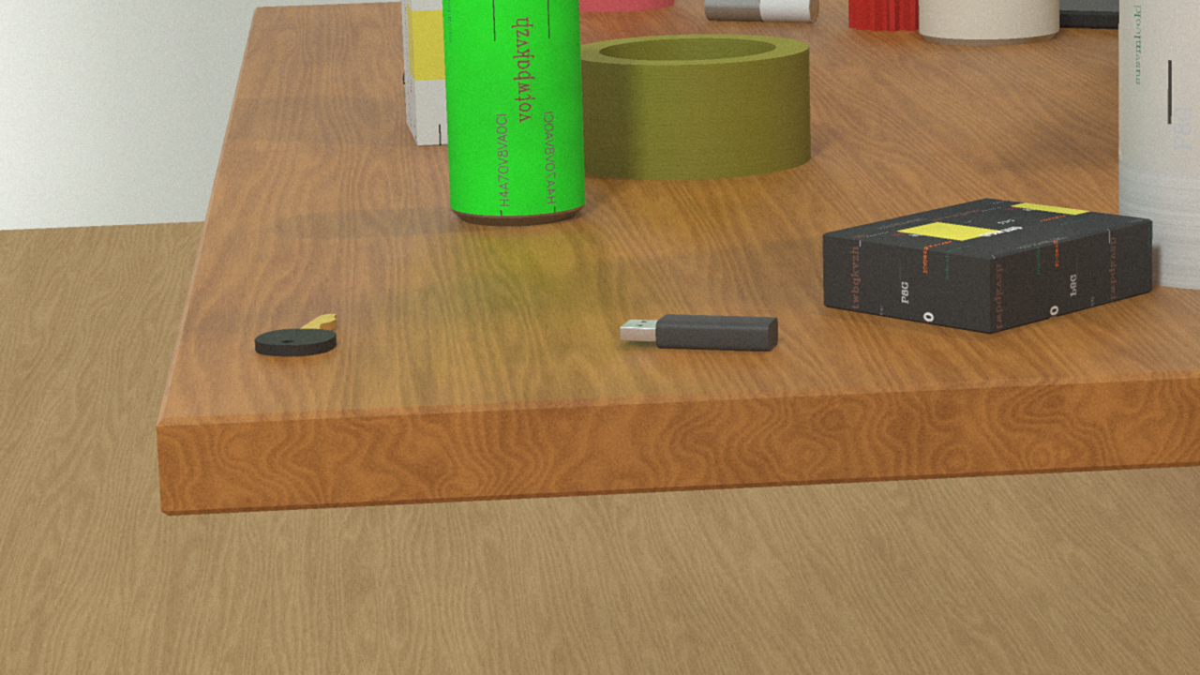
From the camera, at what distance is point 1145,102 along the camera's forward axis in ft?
3.650

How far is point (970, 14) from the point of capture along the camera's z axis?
1762 millimetres

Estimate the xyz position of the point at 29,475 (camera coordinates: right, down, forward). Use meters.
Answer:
(-0.733, 0.178, 4.220)

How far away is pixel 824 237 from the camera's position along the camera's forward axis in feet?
3.591

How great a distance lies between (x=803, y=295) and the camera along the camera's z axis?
1.120 metres

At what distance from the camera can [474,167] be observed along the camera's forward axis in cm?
126.5

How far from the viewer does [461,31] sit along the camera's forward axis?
1256mm

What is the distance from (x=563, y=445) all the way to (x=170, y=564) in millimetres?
2862

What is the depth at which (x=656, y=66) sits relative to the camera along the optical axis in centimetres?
135.7

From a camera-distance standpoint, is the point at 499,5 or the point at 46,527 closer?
the point at 499,5

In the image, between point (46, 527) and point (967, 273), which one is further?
point (46, 527)

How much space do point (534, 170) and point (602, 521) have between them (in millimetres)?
2674

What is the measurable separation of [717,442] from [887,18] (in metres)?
0.895

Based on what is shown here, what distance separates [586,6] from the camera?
6.504 feet

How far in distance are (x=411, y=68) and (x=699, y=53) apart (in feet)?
0.452

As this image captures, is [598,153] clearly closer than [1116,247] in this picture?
No

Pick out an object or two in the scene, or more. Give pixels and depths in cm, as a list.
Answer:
- box (987,264): 104.5 cm

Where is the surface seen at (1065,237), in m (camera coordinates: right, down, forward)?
(0.152, -0.033, 1.073)
